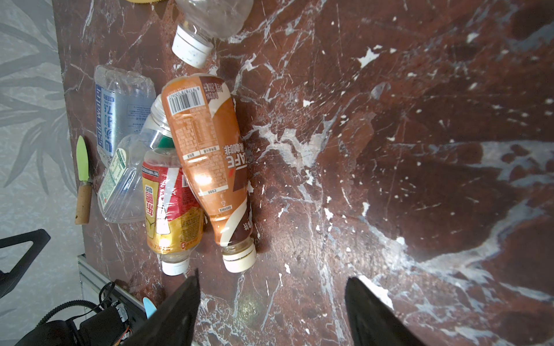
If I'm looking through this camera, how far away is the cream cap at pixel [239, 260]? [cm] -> It's about 18 cm away.
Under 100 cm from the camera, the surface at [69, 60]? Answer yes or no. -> yes
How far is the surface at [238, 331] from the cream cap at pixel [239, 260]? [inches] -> Around 5 in.
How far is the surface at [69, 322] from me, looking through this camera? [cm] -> 35 cm.
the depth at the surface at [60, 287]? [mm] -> I'd estimate 555 mm.
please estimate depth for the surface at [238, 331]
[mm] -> The surface at [238, 331] sits about 234 mm away.
